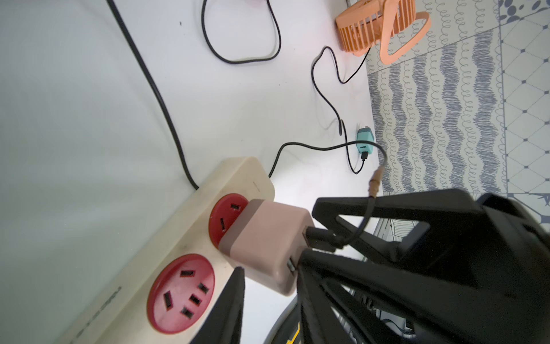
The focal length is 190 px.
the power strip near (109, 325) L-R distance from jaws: Left by 7 cm.
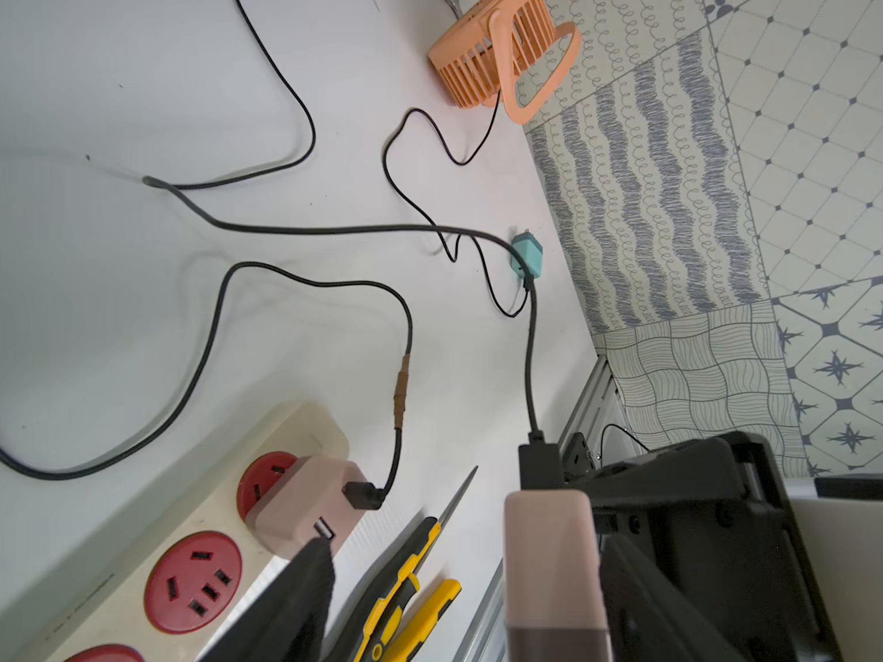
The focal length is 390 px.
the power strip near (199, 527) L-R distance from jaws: Left by 12 cm.
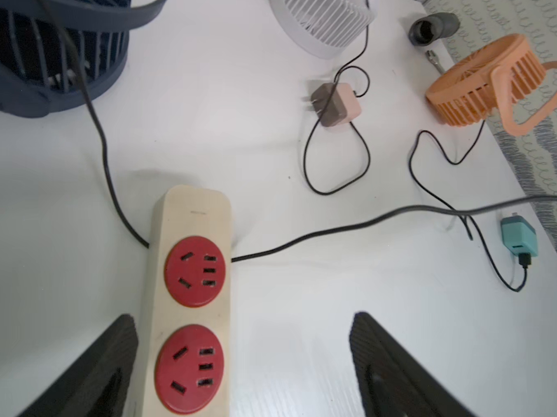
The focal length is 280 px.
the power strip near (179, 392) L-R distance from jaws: Left by 3 cm.
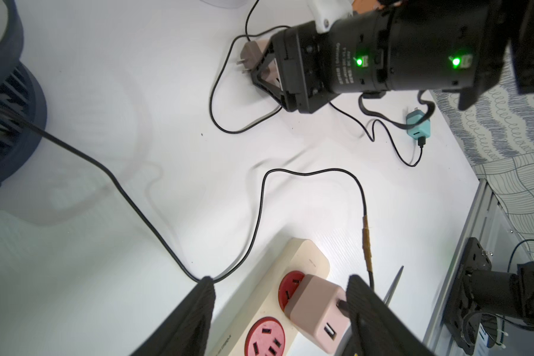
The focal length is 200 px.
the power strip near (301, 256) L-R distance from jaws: Right by 2 cm.
